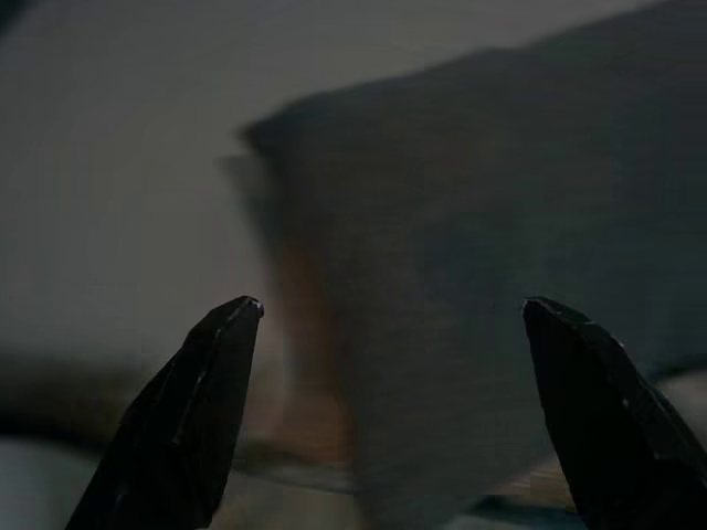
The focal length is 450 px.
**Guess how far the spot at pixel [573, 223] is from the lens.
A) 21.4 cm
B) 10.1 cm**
A)

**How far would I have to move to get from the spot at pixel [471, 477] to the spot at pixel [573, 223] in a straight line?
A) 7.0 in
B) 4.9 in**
B)

